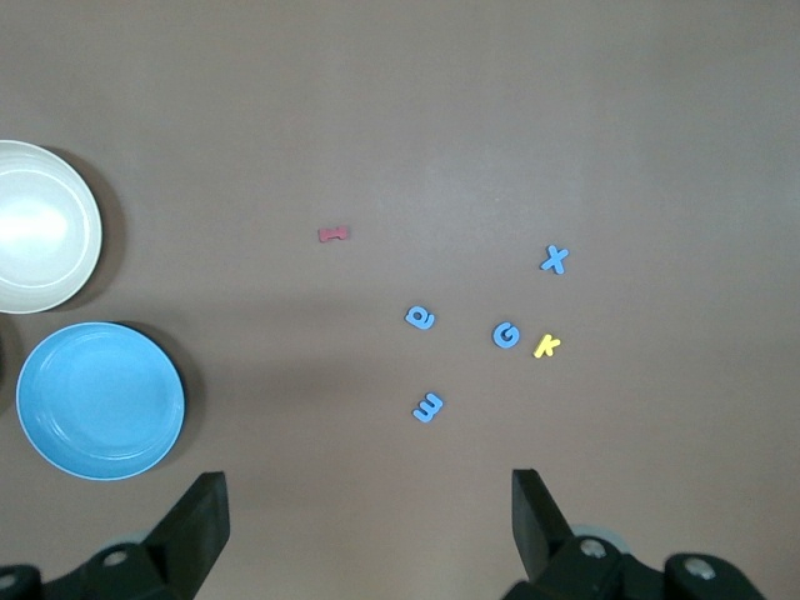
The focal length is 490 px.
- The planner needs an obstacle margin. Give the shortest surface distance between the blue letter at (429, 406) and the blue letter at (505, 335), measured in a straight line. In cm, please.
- 10.1 cm
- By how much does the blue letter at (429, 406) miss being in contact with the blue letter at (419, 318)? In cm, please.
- 8.4 cm
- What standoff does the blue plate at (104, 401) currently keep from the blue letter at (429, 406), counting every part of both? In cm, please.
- 28.5 cm
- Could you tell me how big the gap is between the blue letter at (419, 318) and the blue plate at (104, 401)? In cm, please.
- 28.8 cm
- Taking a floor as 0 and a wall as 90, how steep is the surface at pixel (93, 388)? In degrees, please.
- 1°
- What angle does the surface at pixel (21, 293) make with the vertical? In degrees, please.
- 61°
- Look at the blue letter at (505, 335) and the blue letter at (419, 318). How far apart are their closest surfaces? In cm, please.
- 7.8 cm
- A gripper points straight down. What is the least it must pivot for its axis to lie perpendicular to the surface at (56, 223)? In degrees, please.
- 1°
